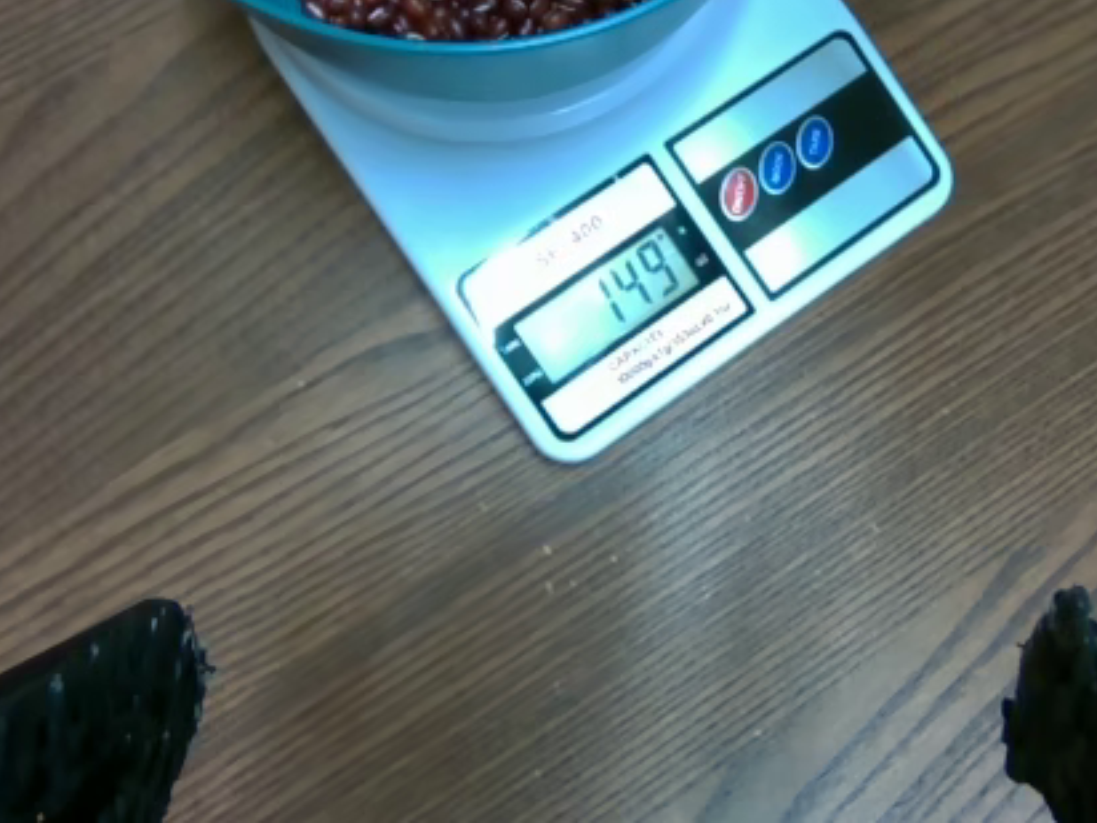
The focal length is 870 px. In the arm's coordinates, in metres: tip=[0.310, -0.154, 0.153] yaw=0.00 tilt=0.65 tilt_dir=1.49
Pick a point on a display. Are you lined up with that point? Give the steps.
Display: at (595, 315)
Going straight down, the gripper lands at: (587, 563)
Offset right in the image ≈ 0.001 m
Offset up in the image ≈ 0.070 m
Image right, in the arm's axes = (cos(yaw), sin(yaw)) = (cos(0.00), sin(0.00)) = (1.000, 0.000)
Image up, in the arm's axes = (-sin(yaw), cos(yaw)) = (0.000, 1.000)
Move = offset right × image right + offset up × image up = 0.001 × (1.000, 0.000) + 0.070 × (0.000, 1.000) = (0.001, 0.070) m
Goal = tip + move = (0.310, -0.154) + (0.001, 0.070) = (0.311, -0.084) m
Length of the move = √(0.001² + 0.070²) = 0.070 m
Lined up (within 0.02 m)? 0.070 ≥ 0.02, so no
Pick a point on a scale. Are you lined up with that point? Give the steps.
Scale: at (629, 214)
Going straight down, the gripper lands at: (587, 563)
Offset right in the image ≈ 0.011 m
Offset up in the image ≈ 0.099 m
Image right, in the arm's axes = (cos(yaw), sin(yaw)) = (cos(0.00), sin(0.00)) = (1.000, 0.000)
Image up, in the arm's axes = (-sin(yaw), cos(yaw)) = (0.000, 1.000)
Move = offset right × image right + offset up × image up = 0.011 × (1.000, 0.000) + 0.099 × (0.000, 1.000) = (0.011, 0.099) m
Goal = tip + move = (0.310, -0.154) + (0.011, 0.099) = (0.321, -0.055) m
Length of the move = √(0.011² + 0.099²) = 0.100 m
Lined up (within 0.02 m)? 0.100 ≥ 0.02, so no
